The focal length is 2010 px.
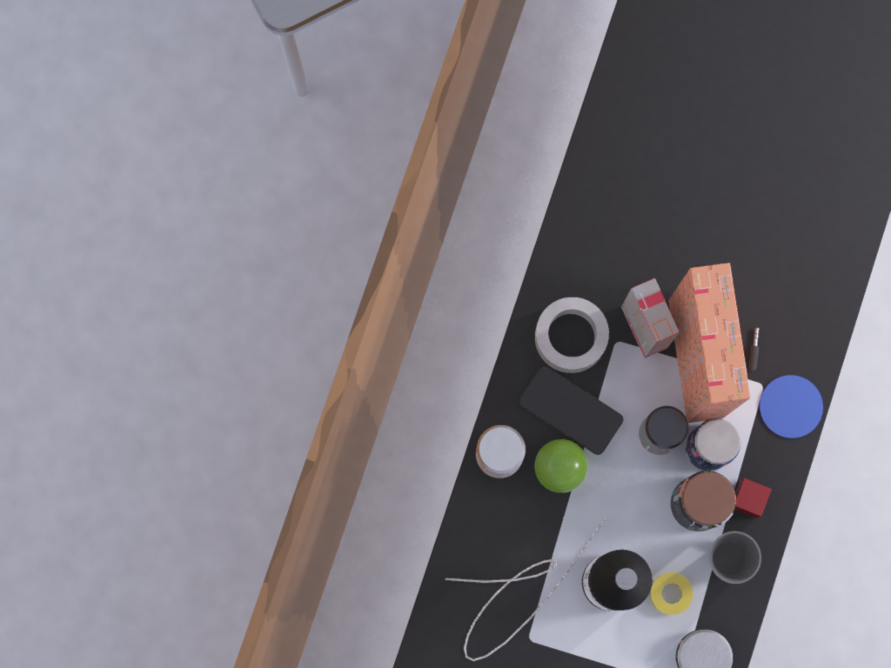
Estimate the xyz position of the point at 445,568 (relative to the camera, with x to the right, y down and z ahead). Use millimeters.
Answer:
(1, 367, 3143)

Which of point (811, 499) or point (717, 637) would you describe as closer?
point (717, 637)

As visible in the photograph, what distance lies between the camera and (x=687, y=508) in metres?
3.009

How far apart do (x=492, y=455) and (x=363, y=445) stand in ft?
2.027

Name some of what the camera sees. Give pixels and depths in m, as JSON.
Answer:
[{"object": "phone", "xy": [571, 410], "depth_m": 3.168}]

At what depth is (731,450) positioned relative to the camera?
9.988 feet

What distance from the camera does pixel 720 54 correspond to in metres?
3.256

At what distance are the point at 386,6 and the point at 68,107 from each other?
0.665 m

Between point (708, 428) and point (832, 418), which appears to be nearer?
point (708, 428)

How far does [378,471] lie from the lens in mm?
3893

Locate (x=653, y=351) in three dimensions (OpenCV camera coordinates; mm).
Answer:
(326, 28, 3144)

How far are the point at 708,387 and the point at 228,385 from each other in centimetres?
131.2

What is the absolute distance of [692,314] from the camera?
9.670 feet

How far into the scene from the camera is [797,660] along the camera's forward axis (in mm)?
3839

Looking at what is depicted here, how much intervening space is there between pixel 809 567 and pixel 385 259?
134.2 centimetres

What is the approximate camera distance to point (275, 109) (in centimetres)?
399.4

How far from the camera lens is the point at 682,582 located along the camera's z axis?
311.9cm

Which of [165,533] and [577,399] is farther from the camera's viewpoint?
[165,533]
